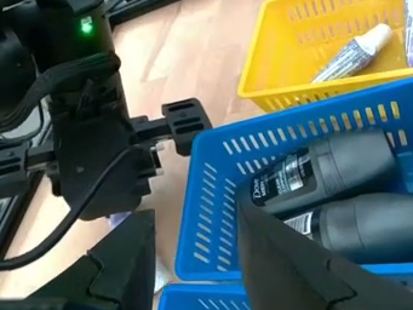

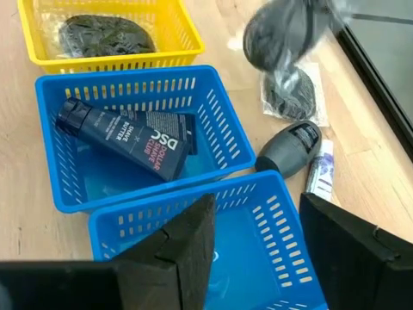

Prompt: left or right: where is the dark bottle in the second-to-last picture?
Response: right

